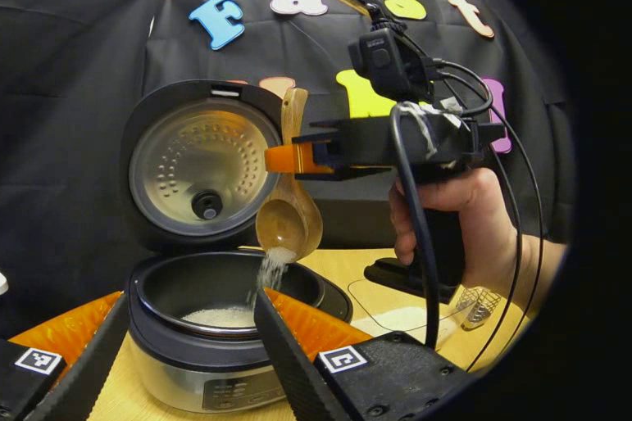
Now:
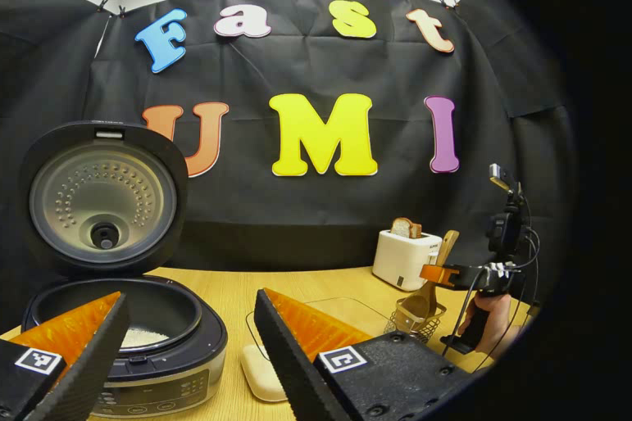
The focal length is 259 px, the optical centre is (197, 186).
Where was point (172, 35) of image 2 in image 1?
[228, 13]
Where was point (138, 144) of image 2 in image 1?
[253, 104]
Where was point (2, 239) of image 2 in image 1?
[62, 221]
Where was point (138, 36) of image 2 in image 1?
[192, 15]
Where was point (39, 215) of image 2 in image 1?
[139, 183]
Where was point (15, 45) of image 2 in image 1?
[66, 27]
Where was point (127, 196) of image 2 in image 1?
[234, 161]
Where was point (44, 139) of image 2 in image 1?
[154, 96]
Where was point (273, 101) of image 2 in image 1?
[339, 77]
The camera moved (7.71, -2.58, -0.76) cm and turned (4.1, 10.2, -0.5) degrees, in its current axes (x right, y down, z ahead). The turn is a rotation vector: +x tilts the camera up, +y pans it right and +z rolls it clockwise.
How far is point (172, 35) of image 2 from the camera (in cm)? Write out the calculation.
Match in image 1: (228, 13)
Lens distortion: too large to triangulate
Depth by eye: about 84.9 cm
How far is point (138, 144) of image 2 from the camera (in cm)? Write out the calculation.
Match in image 1: (253, 104)
Lens distortion: too large to triangulate
Depth by eye: about 27.6 cm
